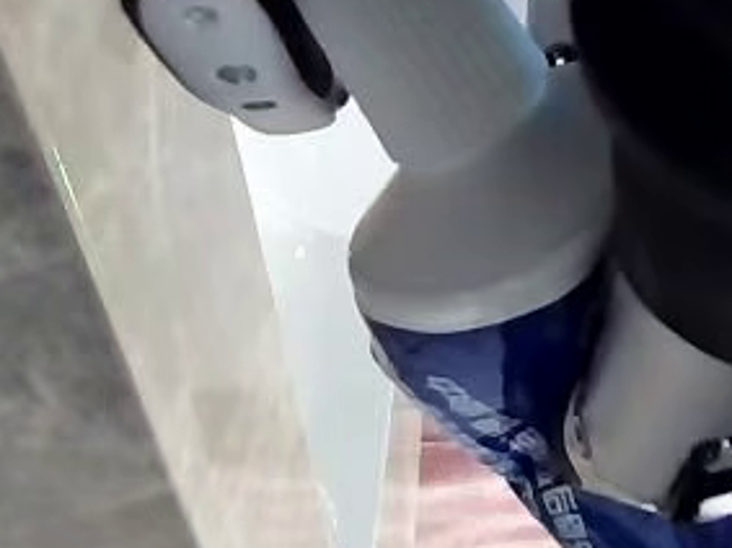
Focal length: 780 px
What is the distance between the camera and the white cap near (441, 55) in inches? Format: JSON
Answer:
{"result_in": 3.5}
